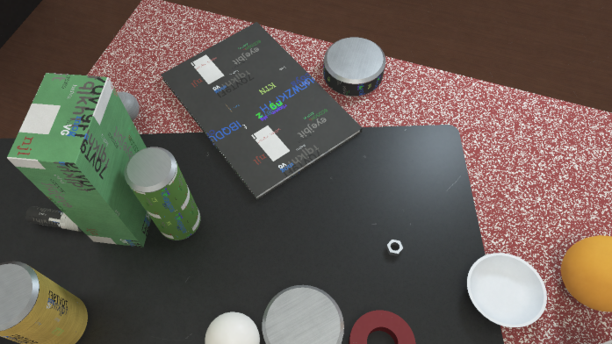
measured depth of the ball seen at column 232, row 340:
0.47 m
farther item, the can seen at column 162, row 192 vs the spot at pixel column 189, row 3:
The spot at pixel column 189, row 3
depth to the spot at pixel column 298, row 180:
0.62 m
measured depth of the spot at pixel column 507, row 275:
0.56 m
the spot at pixel column 601, row 290 depth (from camera):
0.50 m
the ball seen at column 232, row 340 to the spot at pixel column 298, row 180 straight line:
0.23 m
distance between the can seen at column 162, row 192 and the spot at pixel column 226, row 111:
0.22 m
